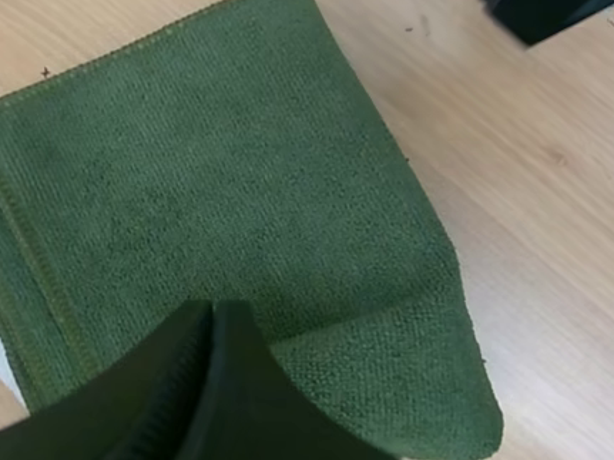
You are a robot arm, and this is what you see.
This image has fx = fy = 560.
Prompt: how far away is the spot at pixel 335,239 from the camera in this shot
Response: 21.5 centimetres

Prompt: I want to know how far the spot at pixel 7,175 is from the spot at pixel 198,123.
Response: 8.0 centimetres

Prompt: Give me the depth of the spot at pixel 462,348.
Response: 20.4 centimetres

